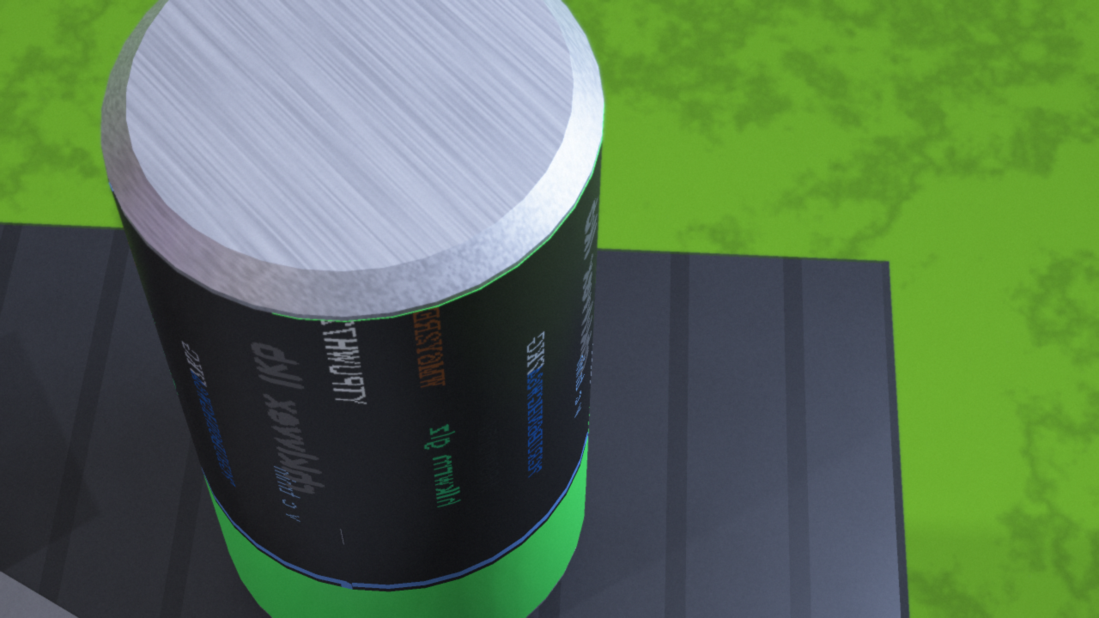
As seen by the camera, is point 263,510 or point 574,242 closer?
point 574,242

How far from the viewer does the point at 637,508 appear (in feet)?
1.14

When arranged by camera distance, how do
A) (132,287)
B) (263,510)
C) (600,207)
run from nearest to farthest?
1. (263,510)
2. (132,287)
3. (600,207)

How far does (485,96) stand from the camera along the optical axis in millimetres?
243

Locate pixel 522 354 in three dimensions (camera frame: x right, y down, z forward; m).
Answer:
(-0.004, 0.006, 0.254)

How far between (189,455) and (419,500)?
0.303 feet

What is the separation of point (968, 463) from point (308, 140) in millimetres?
878

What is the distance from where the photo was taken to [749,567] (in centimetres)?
34.1

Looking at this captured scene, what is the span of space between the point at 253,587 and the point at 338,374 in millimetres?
95

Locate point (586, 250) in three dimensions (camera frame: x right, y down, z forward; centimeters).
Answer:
(0.5, -0.8, 25.6)

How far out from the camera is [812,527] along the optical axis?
1.132 feet

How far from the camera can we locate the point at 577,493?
0.32 m

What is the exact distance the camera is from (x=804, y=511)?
347 mm

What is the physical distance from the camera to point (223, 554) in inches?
13.44

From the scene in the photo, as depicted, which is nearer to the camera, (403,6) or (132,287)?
(403,6)

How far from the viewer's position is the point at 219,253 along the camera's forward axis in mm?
231

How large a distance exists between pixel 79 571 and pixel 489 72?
0.475 ft

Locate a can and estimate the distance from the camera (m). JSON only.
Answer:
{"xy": [372, 287], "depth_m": 0.229}
